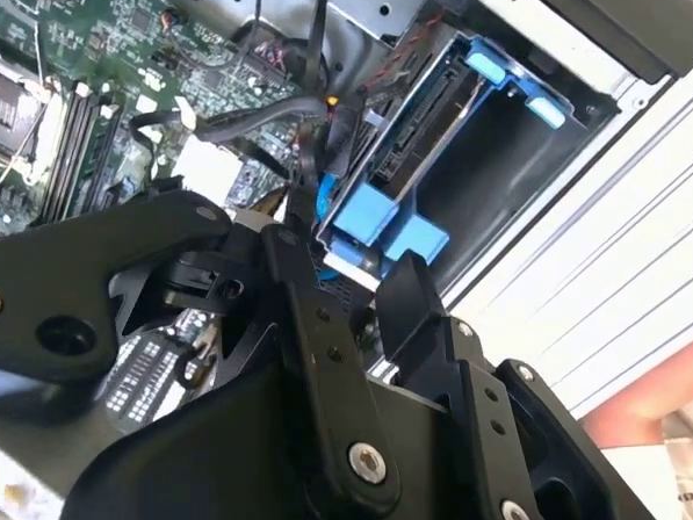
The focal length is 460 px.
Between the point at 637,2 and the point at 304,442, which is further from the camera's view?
the point at 637,2

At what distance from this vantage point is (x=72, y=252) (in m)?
0.074

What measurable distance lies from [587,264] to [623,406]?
0.738ft

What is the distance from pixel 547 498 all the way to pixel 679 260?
1.253ft

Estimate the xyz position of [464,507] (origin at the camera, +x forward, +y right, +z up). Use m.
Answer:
(0.072, 0.019, -0.039)

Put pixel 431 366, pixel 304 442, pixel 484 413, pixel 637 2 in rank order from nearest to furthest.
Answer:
1. pixel 304 442
2. pixel 484 413
3. pixel 431 366
4. pixel 637 2

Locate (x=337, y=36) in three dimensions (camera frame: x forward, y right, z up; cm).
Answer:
(31.3, -0.6, 15.3)

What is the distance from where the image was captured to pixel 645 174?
1.166ft

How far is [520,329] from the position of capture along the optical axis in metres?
0.438

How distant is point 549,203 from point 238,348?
151 mm

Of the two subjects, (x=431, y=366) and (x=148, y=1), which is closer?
(x=431, y=366)

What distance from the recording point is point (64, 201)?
37.3 centimetres

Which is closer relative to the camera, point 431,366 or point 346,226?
point 431,366

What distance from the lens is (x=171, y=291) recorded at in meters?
0.098

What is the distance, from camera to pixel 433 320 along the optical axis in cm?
12.4

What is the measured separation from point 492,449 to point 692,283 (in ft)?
1.380

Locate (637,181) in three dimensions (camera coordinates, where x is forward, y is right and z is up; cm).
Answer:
(35.9, 22.7, 6.1)

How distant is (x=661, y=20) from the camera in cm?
15.5

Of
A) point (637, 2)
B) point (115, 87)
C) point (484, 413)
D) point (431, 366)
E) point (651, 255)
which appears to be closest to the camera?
point (484, 413)

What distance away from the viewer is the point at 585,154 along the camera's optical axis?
0.184 metres

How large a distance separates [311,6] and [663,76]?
0.727 ft

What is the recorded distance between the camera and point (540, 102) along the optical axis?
0.180 metres
